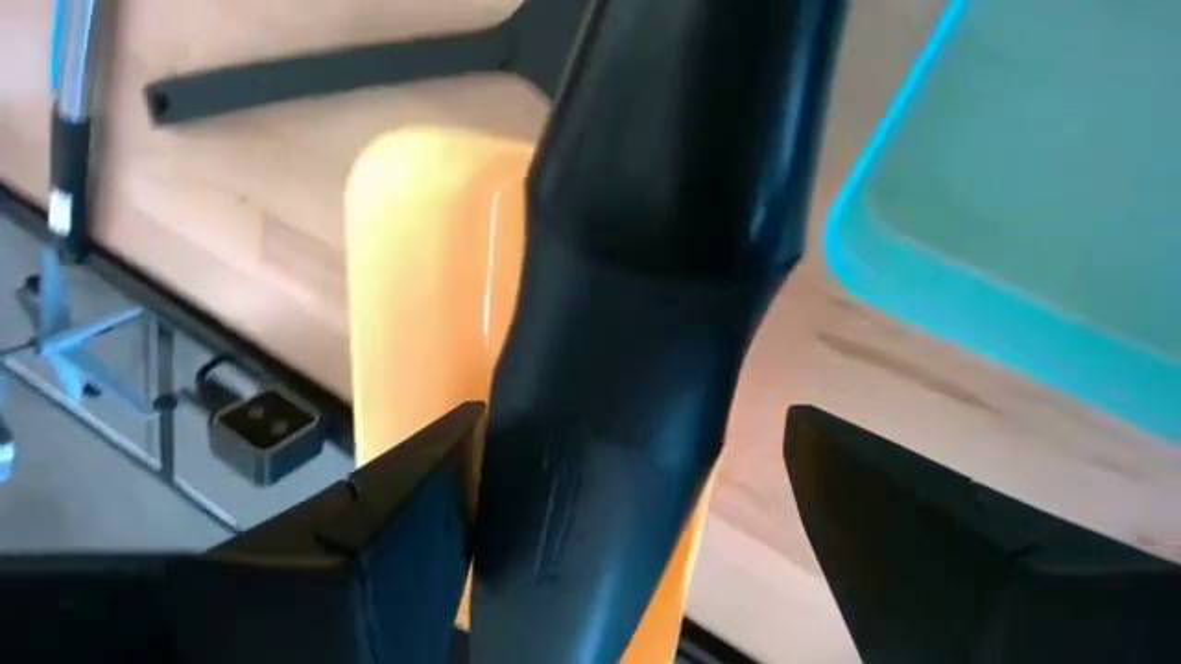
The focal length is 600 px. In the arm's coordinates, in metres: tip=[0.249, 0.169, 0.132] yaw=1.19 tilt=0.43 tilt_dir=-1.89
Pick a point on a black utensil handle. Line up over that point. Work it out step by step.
Black utensil handle: pixel (635, 316)
Spot straight below the gripper: (645, 429)
Offset right in the image: about 0.005 m
Offset up in the image: about 0.030 m
Image right, in the arm's axes = (cos(yaw), sin(yaw)) = (cos(1.19), sin(1.19)) = (0.372, 0.928)
Image up, in the arm's axes = (-sin(yaw), cos(yaw)) = (-0.928, 0.372)
Move = offset right * image right + offset up * image up = 0.005 * (0.372, 0.928) + 0.030 * (-0.928, 0.372) = (-0.026, 0.016) m
New position = tip + move = (0.249, 0.169) + (-0.026, 0.016) = (0.223, 0.185) m
Length of the move = sqrt((-0.026)^2 + 0.016^2) = 0.031 m
Lined up to begin with (within 0.02 m)? 0.031 >= 0.02, so no
